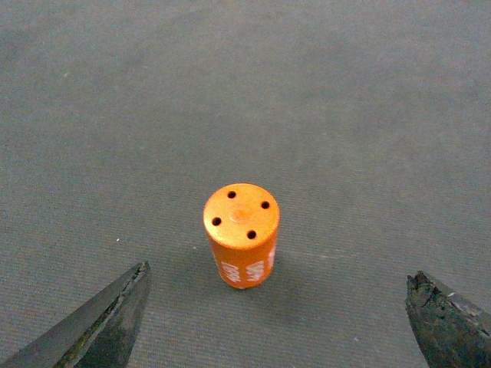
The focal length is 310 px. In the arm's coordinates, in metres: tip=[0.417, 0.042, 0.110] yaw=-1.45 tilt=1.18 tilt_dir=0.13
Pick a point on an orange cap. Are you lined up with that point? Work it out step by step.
Orange cap: pixel (242, 234)
Where the gripper would land if it went straight down: (265, 344)
Gap right in the image ≈ -0.015 m
Gap up in the image ≈ 0.042 m
Image right, in the arm's axes = (cos(yaw), sin(yaw)) = (cos(-1.45), sin(-1.45)) = (0.121, -0.993)
Image up, in the arm's axes = (-sin(yaw), cos(yaw)) = (0.993, 0.121)
Move = gap right * image right + gap up * image up = -0.015 * (0.121, -0.993) + 0.042 * (0.993, 0.121) = (0.040, 0.020) m
Goal = tip + move = (0.417, 0.042) + (0.040, 0.020) = (0.457, 0.062) m
Length of the move = sqrt(0.040^2 + 0.020^2) = 0.045 m
Lined up (within 0.02 m)? 0.045 >= 0.02, so no
